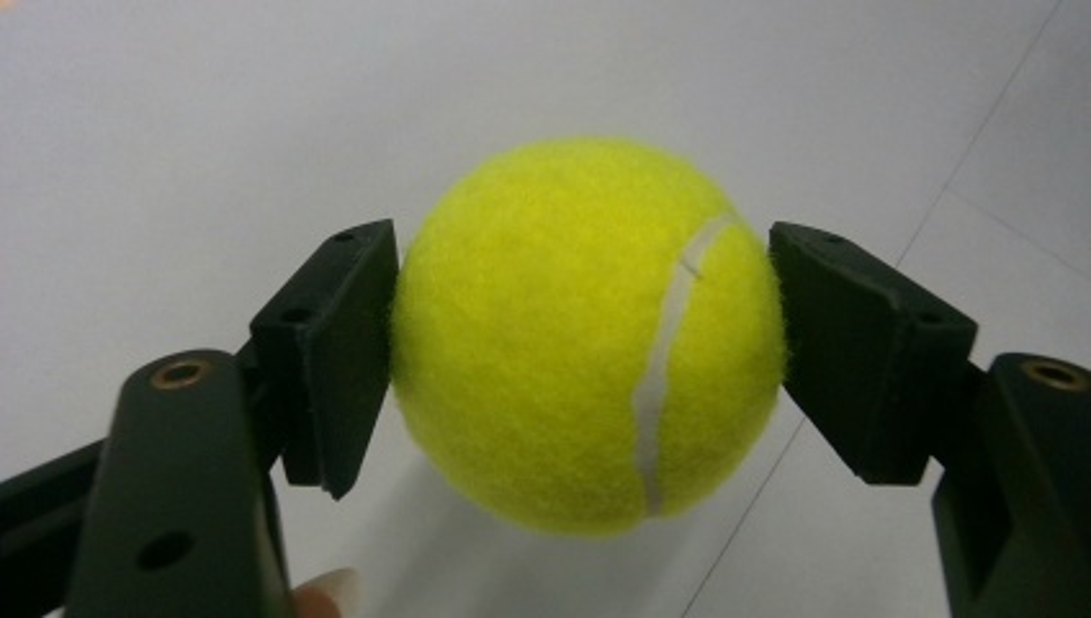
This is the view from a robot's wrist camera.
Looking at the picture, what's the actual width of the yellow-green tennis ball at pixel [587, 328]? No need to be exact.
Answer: Best guess: 0.07 m.
